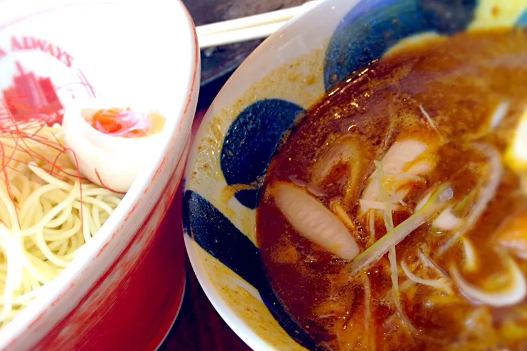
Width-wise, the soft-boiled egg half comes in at 4.4 cm.
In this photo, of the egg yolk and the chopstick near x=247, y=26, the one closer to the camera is the egg yolk.
